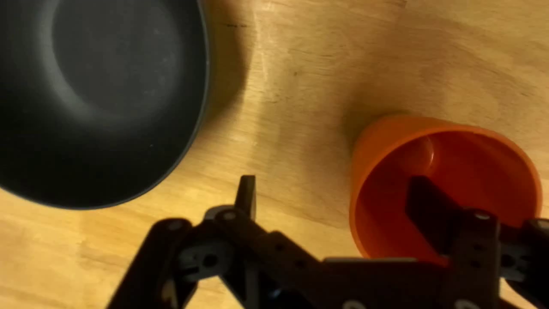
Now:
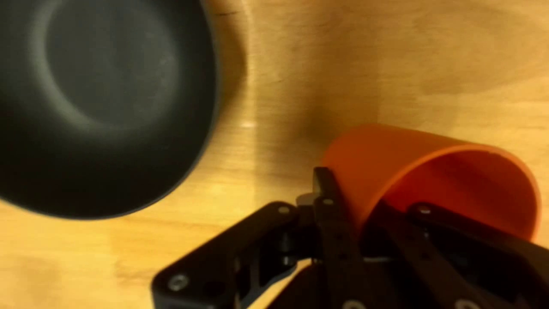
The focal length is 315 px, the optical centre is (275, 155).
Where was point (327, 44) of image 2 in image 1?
[329, 76]
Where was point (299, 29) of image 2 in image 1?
[304, 55]
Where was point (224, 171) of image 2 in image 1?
[204, 178]
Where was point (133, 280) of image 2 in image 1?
[96, 262]
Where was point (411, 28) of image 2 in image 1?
[417, 77]
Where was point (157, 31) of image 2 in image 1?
[164, 28]
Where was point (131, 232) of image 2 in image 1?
[103, 217]
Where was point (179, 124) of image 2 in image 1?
[167, 124]
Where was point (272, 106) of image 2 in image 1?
[264, 125]
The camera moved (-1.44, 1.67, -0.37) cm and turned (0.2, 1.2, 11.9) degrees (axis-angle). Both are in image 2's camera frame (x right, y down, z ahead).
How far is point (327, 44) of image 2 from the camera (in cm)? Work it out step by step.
Match in image 1: (329, 76)
Lens distortion: small
With the camera's turn undone = (329, 76) rotated by (-0.2, -1.2, -11.9) degrees = (305, 69)
Shift in y = 69 - 44 = 25 px
Pixels from centre = 69 - 155 = -86 px
Depth = (focal length · move down - pixels from centre · move ahead) / shift = (315 · 1.67 - (-86) · (-0.37)) / 25 = (526.05 - 31.82) / 25 = 494.23 / 25 = 19.8 cm
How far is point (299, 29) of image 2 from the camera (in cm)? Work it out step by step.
Match in image 1: (304, 55)
Lens distortion: small
With the camera's turn undone = (304, 55) rotated by (-0.2, -1.2, -11.9) degrees = (276, 53)
Shift in y = 53 - 29 = 24 px
Pixels from centre = 53 - 155 = -102 px
Depth = (focal length · move down - pixels from centre · move ahead) / shift = (315 · 1.67 - (-102) · (-0.37)) / 24 = (526.05 - 37.74) / 24 = 488.31 / 24 = 20.3 cm
